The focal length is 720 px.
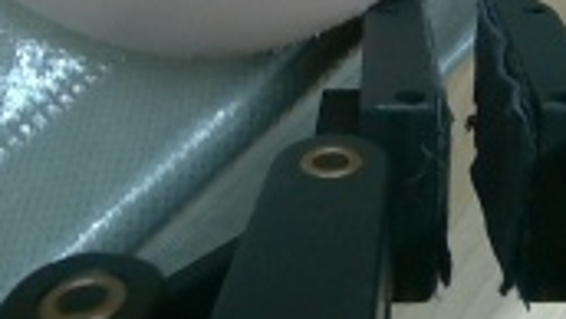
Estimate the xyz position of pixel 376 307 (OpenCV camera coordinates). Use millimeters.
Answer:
(8, 12, 60)

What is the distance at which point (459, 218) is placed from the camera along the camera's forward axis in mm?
287

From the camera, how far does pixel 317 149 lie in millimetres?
81

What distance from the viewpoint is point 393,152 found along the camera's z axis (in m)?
0.086

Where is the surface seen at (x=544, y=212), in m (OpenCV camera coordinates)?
(0.032, 0.007, 0.084)

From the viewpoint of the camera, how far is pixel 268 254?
0.067m

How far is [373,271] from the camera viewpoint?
0.063m

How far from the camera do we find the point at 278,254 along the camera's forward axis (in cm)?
6.7

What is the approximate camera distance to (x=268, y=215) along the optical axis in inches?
2.83

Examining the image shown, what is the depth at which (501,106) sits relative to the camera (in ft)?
0.312

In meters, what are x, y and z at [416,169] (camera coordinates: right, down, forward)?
(0.016, 0.001, 0.086)

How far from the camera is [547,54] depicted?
3.57 inches
